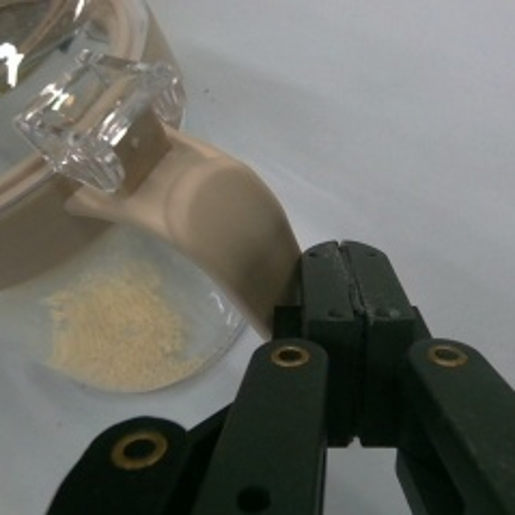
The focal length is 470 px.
* **the jug compared to the little yellowish powder, nearer:** the jug
* **the little yellowish powder real width:** 5 cm
